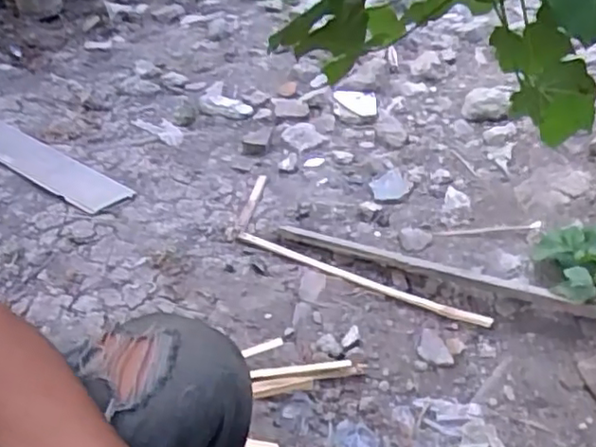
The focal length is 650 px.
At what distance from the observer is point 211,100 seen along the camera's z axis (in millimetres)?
1613

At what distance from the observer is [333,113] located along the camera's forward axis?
1.585 meters

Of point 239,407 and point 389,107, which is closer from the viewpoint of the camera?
point 239,407

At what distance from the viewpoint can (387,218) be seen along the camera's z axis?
4.370 ft

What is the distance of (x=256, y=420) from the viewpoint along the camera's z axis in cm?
95.7

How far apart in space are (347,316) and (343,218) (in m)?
0.260

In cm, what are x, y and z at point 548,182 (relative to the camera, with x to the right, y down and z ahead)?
(52.1, -8.6, 138.8)

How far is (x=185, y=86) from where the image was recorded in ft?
5.577

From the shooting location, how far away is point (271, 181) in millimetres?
1455

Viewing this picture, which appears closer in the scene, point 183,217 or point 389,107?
point 183,217

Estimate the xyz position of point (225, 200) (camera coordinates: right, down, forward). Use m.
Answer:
(-0.156, -0.050, 1.372)

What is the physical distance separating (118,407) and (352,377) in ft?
2.199

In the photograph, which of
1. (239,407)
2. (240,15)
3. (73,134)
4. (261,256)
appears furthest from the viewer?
(240,15)

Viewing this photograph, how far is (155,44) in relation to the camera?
6.402 feet

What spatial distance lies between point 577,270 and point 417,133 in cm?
58.6

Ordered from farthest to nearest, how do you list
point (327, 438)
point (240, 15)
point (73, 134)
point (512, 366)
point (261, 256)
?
point (240, 15)
point (73, 134)
point (261, 256)
point (512, 366)
point (327, 438)

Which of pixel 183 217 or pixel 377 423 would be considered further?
pixel 183 217

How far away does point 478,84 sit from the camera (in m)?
1.650

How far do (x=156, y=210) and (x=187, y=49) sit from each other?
2.503 feet

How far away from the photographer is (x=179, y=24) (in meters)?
2.019

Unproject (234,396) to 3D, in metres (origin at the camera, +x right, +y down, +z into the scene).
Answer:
(-0.044, 0.119, 0.445)

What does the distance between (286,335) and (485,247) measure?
0.447 metres

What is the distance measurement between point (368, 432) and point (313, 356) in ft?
0.500
